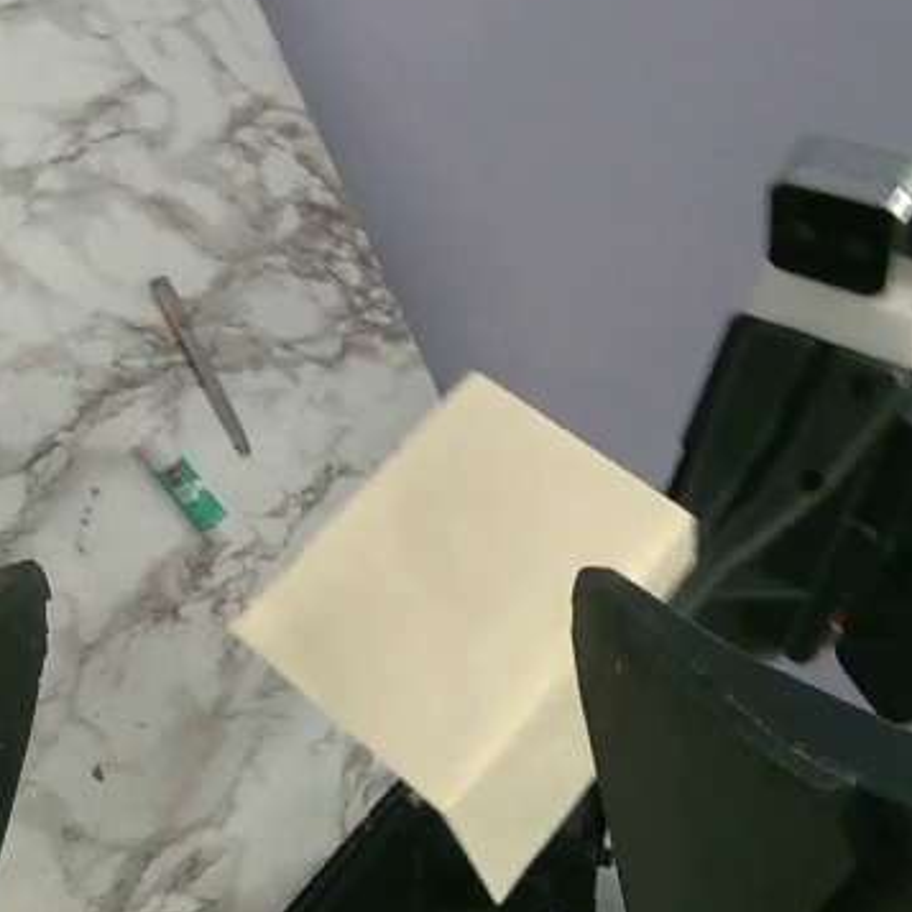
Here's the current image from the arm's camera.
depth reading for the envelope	25.7 cm
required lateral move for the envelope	right
